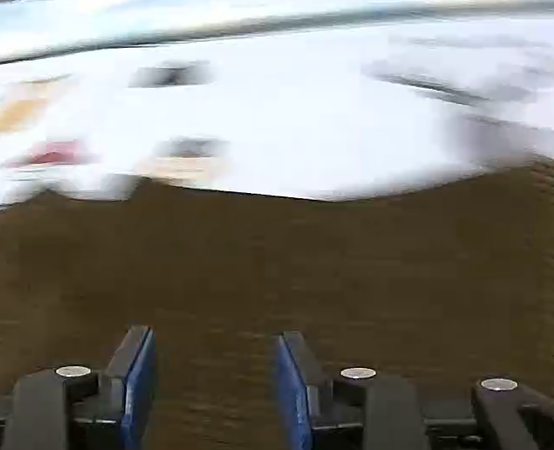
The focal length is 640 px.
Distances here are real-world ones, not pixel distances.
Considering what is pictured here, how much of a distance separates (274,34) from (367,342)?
48.4 centimetres

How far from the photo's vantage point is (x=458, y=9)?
2.167 ft

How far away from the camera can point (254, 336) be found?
11.66 inches

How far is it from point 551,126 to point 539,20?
0.729 feet

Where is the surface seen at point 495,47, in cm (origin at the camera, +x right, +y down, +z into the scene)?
(21.2, -16.7, 57.4)

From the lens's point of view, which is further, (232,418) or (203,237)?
(203,237)

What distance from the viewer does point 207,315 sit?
30.9 cm

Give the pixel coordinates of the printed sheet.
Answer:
[480, 99]

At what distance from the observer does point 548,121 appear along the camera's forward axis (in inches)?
18.00

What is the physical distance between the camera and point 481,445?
0.283 feet

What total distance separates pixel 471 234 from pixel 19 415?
0.266 meters

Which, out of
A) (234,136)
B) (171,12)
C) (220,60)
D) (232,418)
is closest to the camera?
(232,418)

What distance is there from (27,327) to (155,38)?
50.1 centimetres

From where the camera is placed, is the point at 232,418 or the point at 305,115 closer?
the point at 232,418

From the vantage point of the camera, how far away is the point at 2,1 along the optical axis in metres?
1.013

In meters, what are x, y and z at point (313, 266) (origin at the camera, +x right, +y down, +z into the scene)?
(0.018, 0.021, 0.315)

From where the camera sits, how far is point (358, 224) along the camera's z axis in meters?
0.327

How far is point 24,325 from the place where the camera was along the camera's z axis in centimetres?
33.6
